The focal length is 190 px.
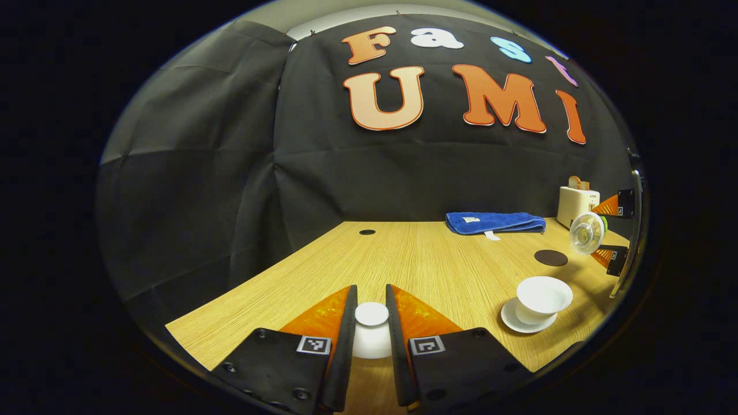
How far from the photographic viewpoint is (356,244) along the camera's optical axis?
533 mm

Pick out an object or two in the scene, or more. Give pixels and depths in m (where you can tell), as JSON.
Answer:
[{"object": "white teacup lid", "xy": [372, 329], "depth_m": 0.091}, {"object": "wooden counter", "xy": [415, 259], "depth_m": 0.408}, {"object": "dark round coaster", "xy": [550, 257]}, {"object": "open white teacup", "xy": [541, 298]}, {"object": "cream toaster", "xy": [577, 203]}, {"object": "folded blue towel", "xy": [495, 222], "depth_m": 0.522}]

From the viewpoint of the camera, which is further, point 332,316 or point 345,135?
point 345,135

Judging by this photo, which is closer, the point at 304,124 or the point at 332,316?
the point at 332,316

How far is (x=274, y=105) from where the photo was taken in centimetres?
61.0

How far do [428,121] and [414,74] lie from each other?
0.247m

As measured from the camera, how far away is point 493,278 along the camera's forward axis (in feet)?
0.898

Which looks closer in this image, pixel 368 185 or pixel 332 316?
pixel 332 316

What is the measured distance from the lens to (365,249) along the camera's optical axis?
0.490 meters

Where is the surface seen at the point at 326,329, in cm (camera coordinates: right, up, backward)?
(-2.4, -7.4, -8.0)

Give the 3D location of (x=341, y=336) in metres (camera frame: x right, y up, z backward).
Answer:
(-0.014, -0.074, -0.074)

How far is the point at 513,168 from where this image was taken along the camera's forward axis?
1.693ft

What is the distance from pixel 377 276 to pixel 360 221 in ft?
1.493

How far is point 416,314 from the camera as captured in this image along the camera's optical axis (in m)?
0.096

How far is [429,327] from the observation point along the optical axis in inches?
3.17

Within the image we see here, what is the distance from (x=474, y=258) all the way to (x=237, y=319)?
0.487 m

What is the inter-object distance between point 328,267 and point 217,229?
1.294 feet

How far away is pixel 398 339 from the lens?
7.1cm
